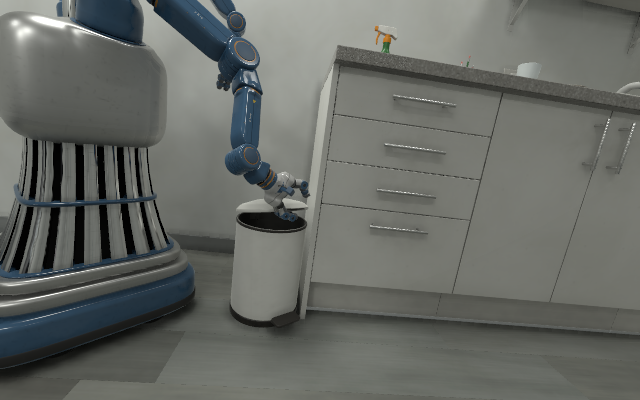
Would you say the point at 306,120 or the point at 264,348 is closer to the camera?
the point at 264,348

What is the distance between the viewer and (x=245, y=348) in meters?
0.835

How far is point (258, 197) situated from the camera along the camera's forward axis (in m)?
1.428

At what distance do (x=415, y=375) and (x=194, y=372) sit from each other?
0.623 meters

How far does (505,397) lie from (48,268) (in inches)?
50.56

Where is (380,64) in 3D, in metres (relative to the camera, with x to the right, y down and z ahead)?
(0.176, -0.394, 0.807)

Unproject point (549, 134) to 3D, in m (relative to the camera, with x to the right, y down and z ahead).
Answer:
(0.769, -0.219, 0.929)

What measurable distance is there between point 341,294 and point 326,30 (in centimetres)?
117.4

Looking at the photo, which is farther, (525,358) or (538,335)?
(538,335)

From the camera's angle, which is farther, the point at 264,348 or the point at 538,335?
the point at 538,335

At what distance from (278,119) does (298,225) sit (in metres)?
0.583

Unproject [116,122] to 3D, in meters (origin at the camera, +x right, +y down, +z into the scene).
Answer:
(-0.533, -0.203, 0.727)

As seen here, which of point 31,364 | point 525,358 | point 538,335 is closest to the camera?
point 31,364

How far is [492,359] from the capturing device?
0.933m

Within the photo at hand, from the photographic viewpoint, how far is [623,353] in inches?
41.96

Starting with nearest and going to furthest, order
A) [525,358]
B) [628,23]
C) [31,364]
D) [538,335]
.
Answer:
[31,364]
[525,358]
[538,335]
[628,23]

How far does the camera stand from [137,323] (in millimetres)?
824

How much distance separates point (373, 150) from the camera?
0.897 metres

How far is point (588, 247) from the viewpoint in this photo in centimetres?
103.0

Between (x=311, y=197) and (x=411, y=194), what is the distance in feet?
1.334

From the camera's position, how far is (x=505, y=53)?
1367mm

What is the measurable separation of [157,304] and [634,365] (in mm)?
1671

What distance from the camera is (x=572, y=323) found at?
3.861ft
